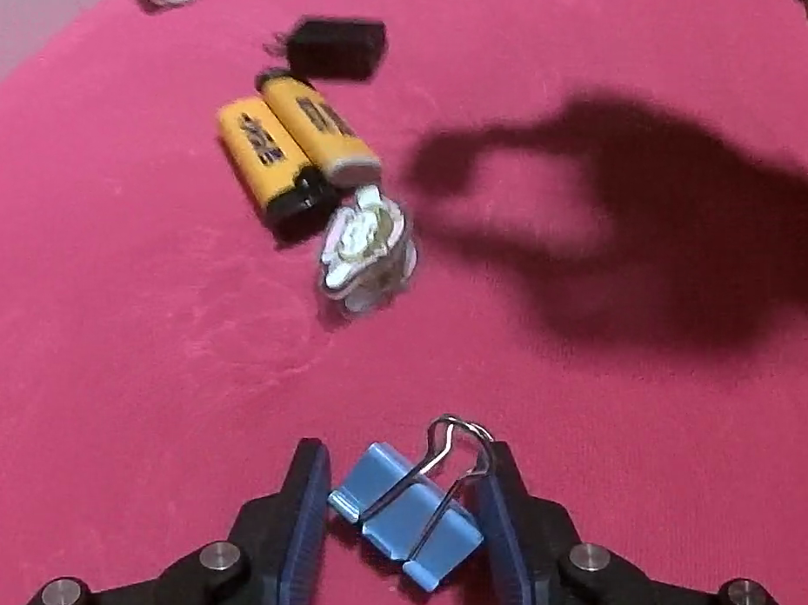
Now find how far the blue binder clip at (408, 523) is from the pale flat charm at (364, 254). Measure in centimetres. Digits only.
7.6
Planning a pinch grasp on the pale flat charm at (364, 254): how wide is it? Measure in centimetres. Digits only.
3.1
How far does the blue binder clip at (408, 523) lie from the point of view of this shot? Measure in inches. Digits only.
4.6
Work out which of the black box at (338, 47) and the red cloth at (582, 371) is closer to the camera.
red cloth
